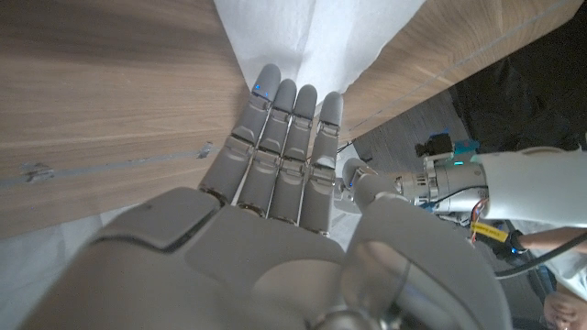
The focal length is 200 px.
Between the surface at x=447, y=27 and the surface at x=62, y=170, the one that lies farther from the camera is the surface at x=447, y=27.
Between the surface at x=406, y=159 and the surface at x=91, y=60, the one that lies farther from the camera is the surface at x=406, y=159.
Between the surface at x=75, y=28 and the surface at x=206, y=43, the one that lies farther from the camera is the surface at x=206, y=43.
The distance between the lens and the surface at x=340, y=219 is 0.771 m.
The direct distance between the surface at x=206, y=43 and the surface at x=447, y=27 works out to 0.296 m.
